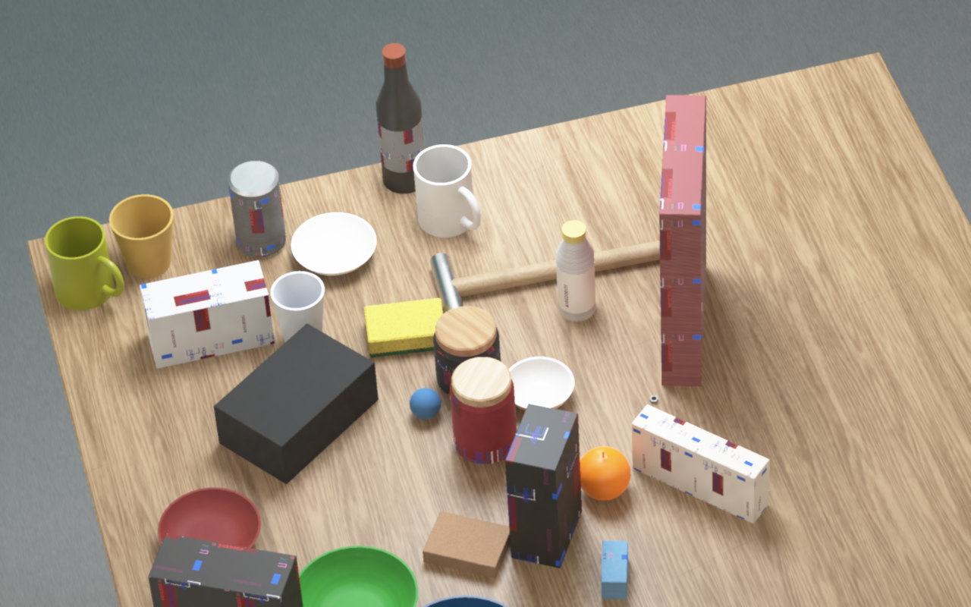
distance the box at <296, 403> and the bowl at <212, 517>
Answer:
0.18 metres
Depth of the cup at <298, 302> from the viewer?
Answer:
4.47 metres
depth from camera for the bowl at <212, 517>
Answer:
4.28 metres
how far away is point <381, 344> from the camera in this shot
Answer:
4.44 metres
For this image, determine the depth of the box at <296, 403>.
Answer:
4.32 metres
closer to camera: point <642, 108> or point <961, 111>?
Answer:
point <642, 108>
